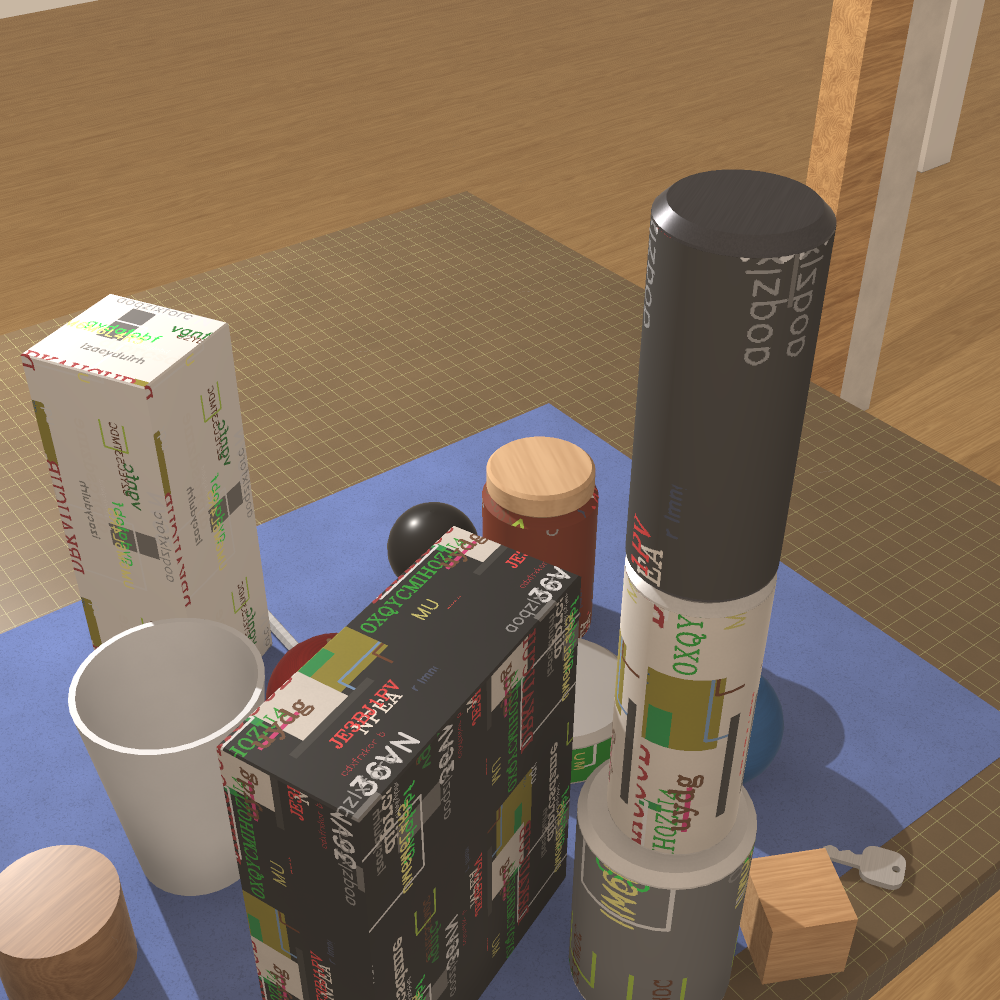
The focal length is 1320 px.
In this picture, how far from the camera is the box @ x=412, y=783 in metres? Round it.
approx. 0.46 m
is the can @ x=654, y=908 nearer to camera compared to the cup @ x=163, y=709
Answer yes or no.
yes
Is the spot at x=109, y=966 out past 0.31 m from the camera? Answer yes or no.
yes
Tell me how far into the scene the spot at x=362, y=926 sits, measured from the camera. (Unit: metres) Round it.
approx. 0.47 m
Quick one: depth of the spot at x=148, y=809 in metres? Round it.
approx. 0.59 m
